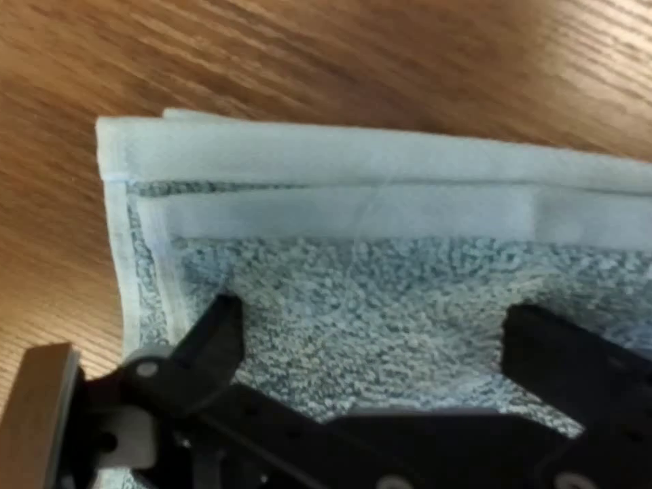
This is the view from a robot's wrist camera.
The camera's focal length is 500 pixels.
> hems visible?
yep
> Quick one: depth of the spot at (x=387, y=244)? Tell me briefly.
Looks like 142 millimetres.
